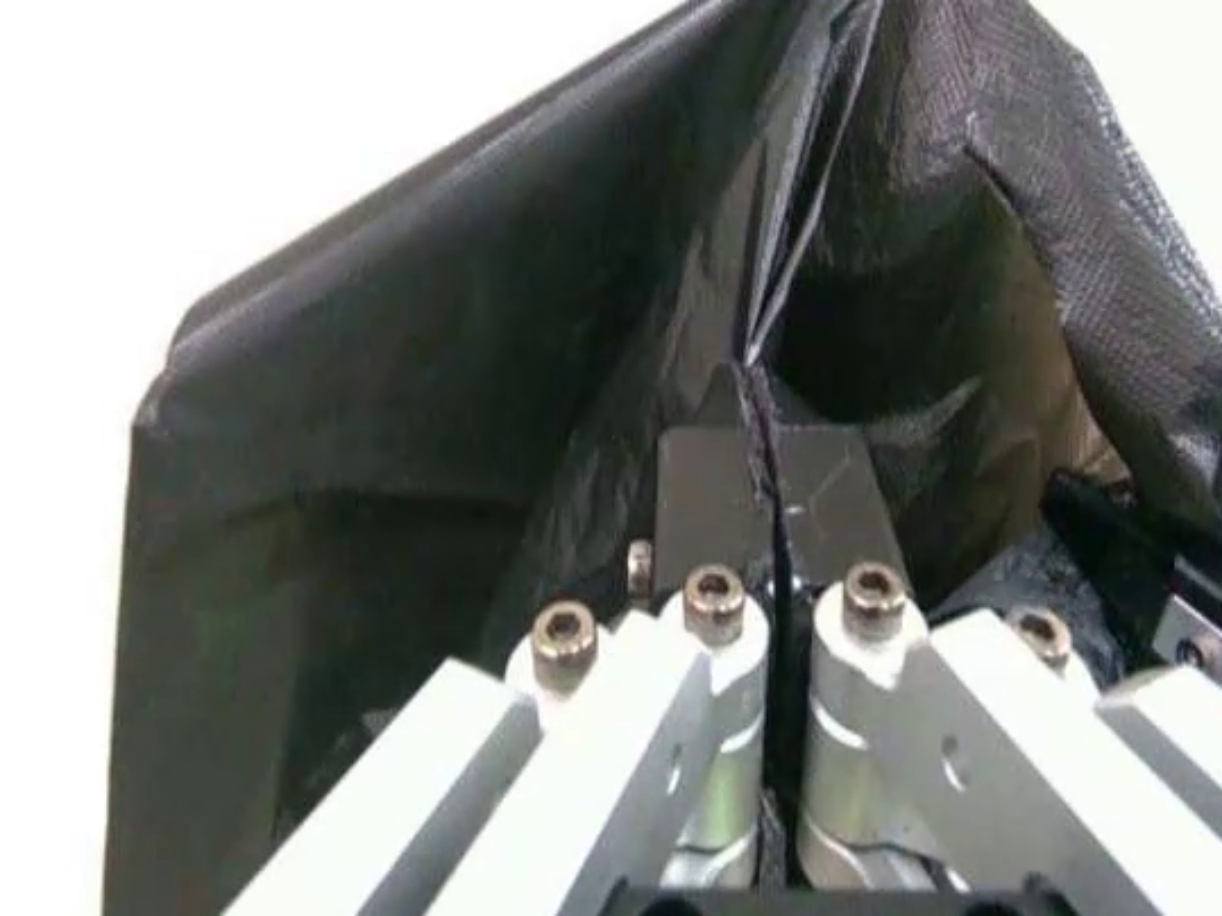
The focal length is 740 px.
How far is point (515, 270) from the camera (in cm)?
16.2
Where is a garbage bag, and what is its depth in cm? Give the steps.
Position in the image: (849, 184)
Opposite edges: (128, 521), (1153, 183)
Span in the image = √((1153 - 128)² + (521 - 183)²) = 1079 px
Actual span ≈ 18.9 cm
Distance = focal length × actual span / span in the image = 740 × 18.9 / 1079 = 13.0 cm
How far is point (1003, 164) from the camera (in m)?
0.122
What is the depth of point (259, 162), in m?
0.152
